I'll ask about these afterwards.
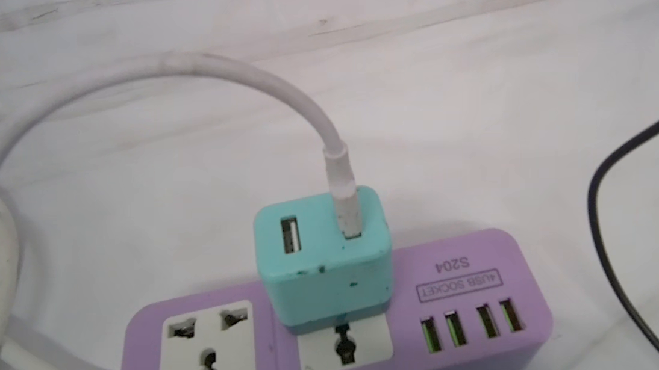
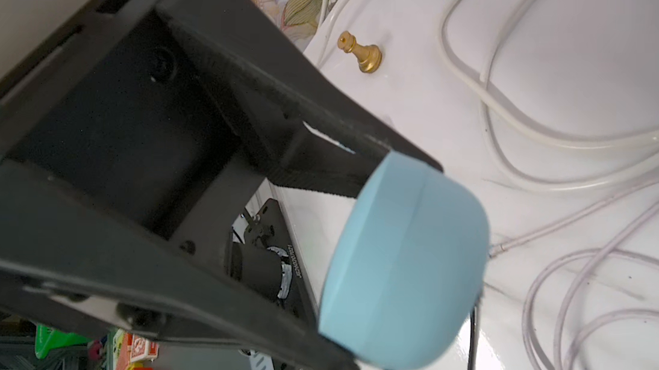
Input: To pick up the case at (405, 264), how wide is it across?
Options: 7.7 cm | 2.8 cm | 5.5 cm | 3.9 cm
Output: 2.8 cm
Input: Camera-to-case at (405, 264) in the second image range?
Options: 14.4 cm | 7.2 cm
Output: 7.2 cm
